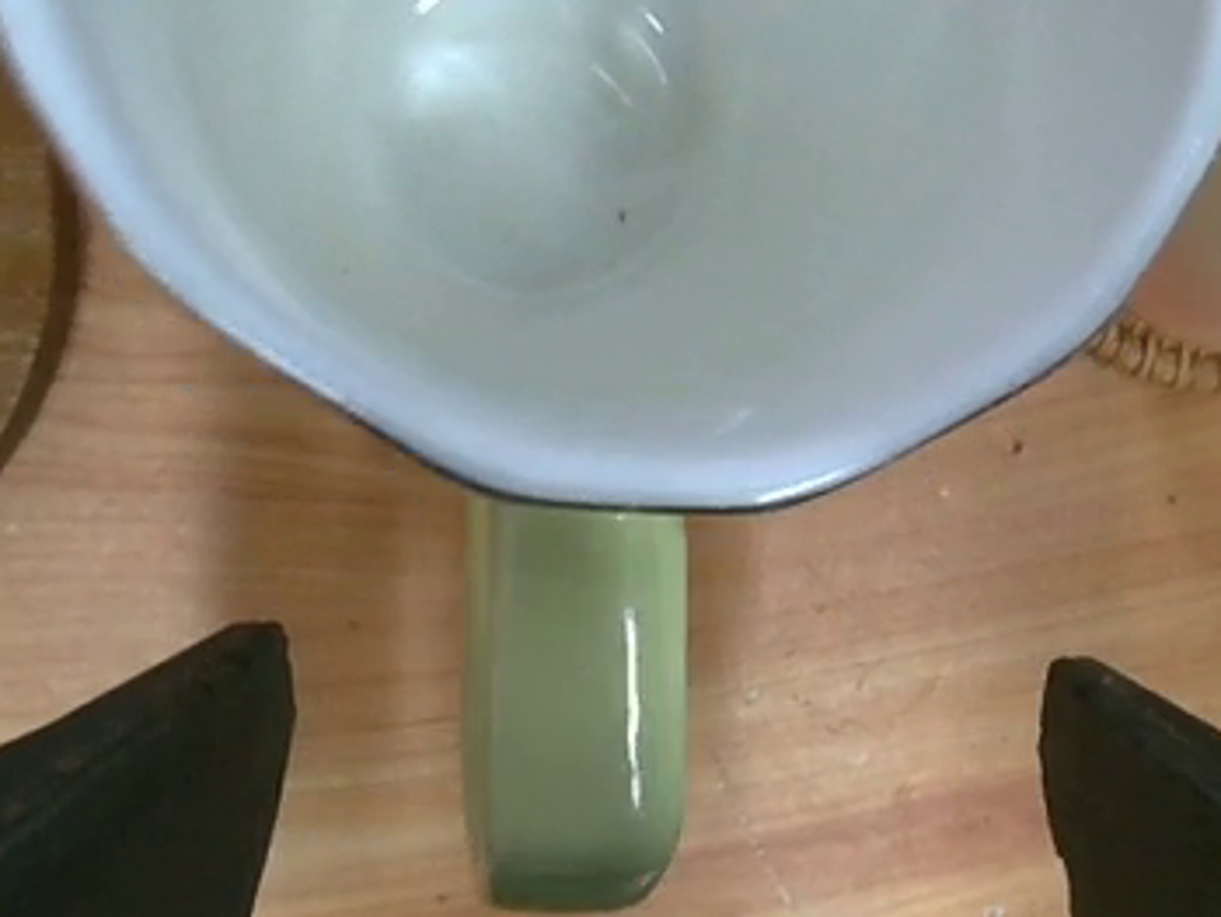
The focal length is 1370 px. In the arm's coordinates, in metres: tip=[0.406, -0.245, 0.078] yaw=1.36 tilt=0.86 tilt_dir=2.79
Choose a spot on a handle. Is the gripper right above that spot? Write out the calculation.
Handle: pixel (570, 706)
Spot straight below the gripper: (597, 618)
Gap right in the image ≈ -0.014 m
Gap up in the image ≈ 0.005 m, ignoring height (the point only appears below the landing spot because of the viewpoint)
Image right, in the arm's axes = (cos(yaw), sin(yaw)) = (cos(1.36), sin(1.36)) = (0.209, 0.978)
Image up, in the arm's axes = (-sin(yaw), cos(yaw)) = (-0.978, 0.209)
Move = gap right · image right + gap up · image up = -0.014 · (0.209, 0.978) + 0.005 · (-0.978, 0.209) = (-0.008, -0.013) m
New position = tip + move = (0.406, -0.245) + (-0.008, -0.013) = (0.398, -0.258) m
Length of the move = √((-0.008)² + (-0.013)²) = 0.015 m
Lined up (within 0.02 m)? 0.015 < 0.02, so yes
